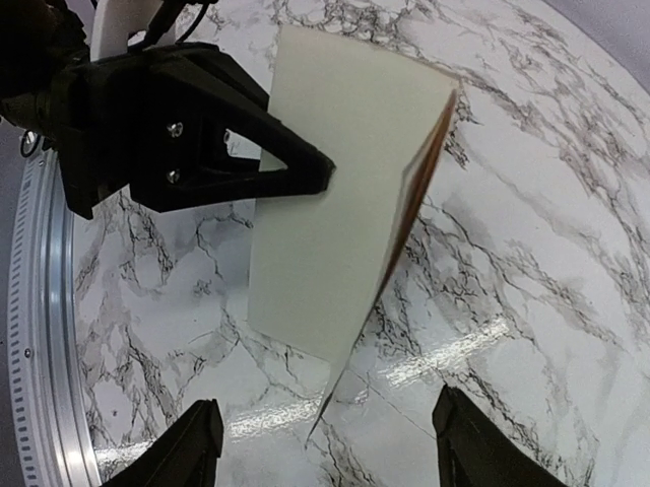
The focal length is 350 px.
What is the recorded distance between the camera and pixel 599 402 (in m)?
0.177

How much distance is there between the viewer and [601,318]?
0.201 metres

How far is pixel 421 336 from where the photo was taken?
225 mm

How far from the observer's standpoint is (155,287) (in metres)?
0.275

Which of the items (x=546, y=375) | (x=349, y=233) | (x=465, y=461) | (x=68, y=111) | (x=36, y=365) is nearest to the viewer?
(x=465, y=461)

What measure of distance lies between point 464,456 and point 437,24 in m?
0.447

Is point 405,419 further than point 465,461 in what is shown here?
Yes

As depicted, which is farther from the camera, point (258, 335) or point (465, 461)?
point (258, 335)

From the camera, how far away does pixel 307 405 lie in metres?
0.219

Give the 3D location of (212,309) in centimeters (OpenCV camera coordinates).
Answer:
(-8.0, 5.3, 25.8)

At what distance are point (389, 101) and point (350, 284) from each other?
0.277ft

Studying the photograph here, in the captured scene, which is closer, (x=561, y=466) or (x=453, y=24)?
(x=561, y=466)

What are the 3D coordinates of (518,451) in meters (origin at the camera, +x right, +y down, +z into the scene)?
(0.046, 0.048, 0.060)

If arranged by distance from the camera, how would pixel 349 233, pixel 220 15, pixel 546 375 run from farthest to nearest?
pixel 220 15 → pixel 546 375 → pixel 349 233

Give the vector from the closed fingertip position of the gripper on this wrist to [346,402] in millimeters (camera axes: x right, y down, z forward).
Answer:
(19, 55, 122)

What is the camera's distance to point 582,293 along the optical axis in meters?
0.212

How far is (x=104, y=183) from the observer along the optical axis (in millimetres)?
128

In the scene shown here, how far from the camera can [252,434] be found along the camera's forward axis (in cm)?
21.5

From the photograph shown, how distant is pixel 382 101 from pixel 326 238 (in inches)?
2.53

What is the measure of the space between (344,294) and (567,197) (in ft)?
0.734

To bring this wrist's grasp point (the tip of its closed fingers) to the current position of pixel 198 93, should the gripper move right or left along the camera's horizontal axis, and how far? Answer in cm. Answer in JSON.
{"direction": "left", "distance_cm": 4.4}

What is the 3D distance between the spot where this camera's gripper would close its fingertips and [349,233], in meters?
0.080

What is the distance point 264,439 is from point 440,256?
0.181m

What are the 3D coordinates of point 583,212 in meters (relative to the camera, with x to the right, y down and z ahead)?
(0.226, -0.024, 0.237)

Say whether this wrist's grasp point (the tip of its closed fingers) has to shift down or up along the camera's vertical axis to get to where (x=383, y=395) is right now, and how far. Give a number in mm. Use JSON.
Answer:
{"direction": "down", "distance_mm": 49}

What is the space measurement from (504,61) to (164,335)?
1.438 ft

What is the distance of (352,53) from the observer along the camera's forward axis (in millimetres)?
115
